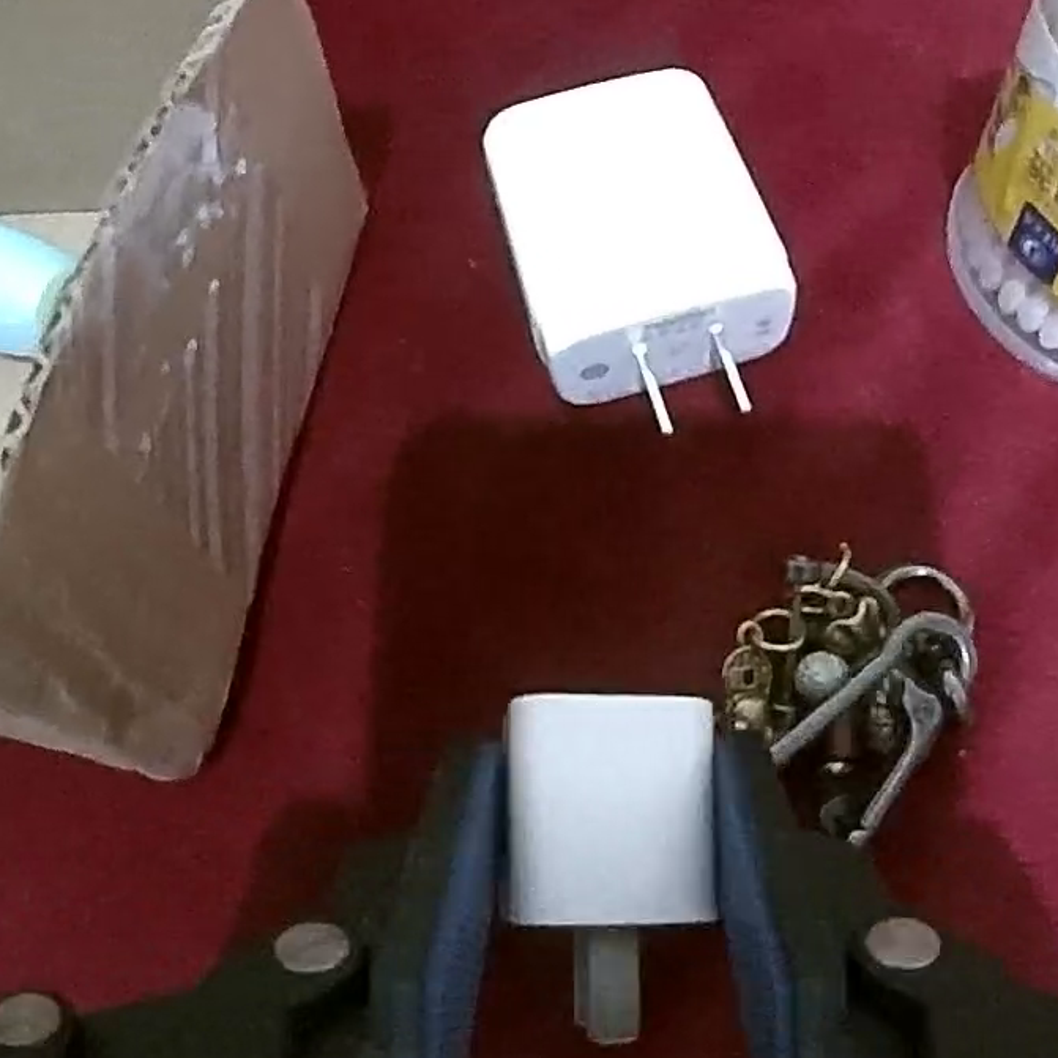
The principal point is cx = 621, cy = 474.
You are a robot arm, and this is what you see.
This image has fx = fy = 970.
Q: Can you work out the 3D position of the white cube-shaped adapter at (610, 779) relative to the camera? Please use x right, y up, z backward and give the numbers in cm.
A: (0.1, -3.2, -11.2)
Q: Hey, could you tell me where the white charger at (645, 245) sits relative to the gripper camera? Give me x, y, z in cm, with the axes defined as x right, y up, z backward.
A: (0.6, 4.2, -14.8)
